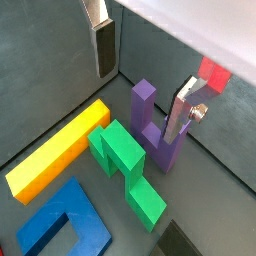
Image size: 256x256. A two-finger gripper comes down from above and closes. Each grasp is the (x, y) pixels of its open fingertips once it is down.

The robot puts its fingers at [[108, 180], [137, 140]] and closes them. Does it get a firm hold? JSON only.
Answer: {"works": true}

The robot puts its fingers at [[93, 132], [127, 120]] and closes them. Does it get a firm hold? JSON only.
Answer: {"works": false, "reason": "slips"}

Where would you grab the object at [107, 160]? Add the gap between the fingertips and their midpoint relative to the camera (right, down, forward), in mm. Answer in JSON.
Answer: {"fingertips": [[109, 192], [134, 132]], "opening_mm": 86, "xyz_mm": [-2, 35, 238]}

